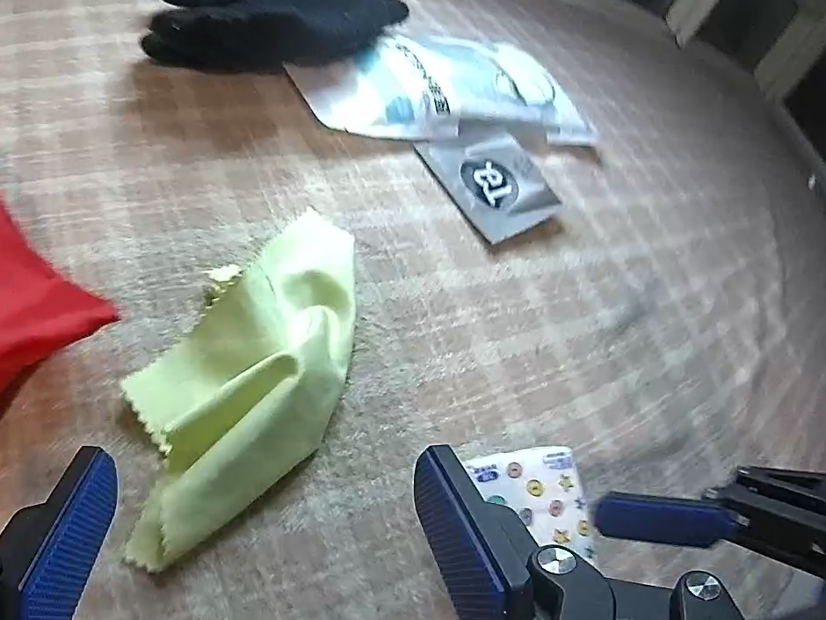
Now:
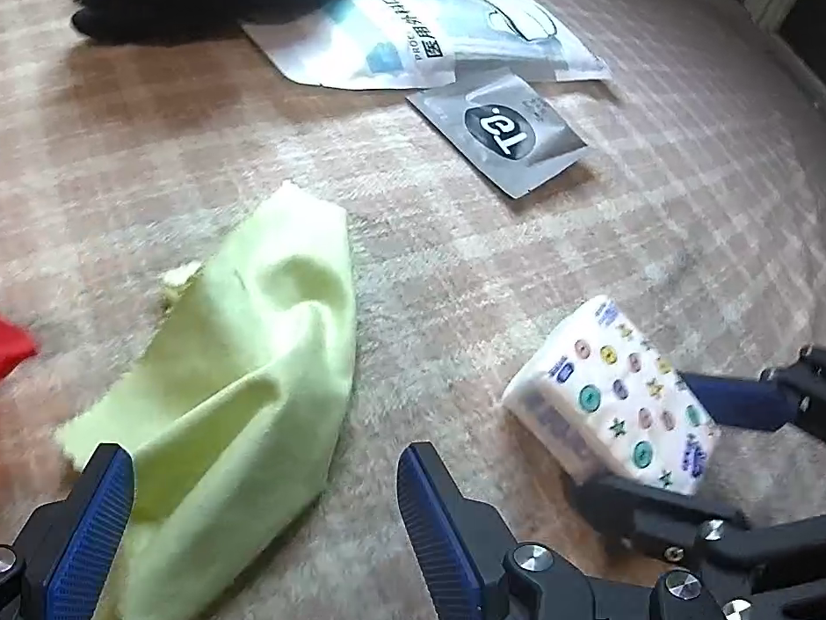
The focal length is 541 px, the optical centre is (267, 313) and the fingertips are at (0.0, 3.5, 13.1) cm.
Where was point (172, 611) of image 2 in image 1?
[200, 524]
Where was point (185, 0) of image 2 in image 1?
[241, 40]
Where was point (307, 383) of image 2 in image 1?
[315, 366]
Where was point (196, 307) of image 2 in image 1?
[236, 300]
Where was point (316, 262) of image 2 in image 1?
[328, 276]
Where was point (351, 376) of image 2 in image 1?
[347, 367]
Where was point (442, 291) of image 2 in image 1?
[423, 310]
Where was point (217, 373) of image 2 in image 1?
[247, 350]
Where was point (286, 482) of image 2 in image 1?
[293, 437]
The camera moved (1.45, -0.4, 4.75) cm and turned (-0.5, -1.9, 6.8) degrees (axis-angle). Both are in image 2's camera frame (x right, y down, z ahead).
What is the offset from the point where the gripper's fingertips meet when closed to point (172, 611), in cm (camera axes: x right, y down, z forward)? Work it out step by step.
In image 1: (200, 524)
Lens distortion: too large to triangulate
Depth ≈ 11.1 cm
Right of the camera ≈ -2.2 cm
Down from the camera ≈ 6.9 cm
Offset = (right, down, depth) − fingertips = (-2.2, 6.9, 11.1) − (0.0, 3.5, 13.1) = (-2.2, 3.4, -2.0) cm
Would closing now pinch that exact spot? no
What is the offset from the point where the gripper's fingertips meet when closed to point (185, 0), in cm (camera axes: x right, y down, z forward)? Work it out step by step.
In image 1: (241, 40)
Lens distortion: too large to triangulate
Depth ≈ 19.9 cm
Right of the camera ≈ -3.5 cm
Down from the camera ≈ -13.2 cm
Offset = (right, down, depth) − fingertips = (-3.5, -13.2, 19.9) − (0.0, 3.5, 13.1) = (-3.5, -16.7, 6.8) cm
Would closing now pinch that exact spot? no
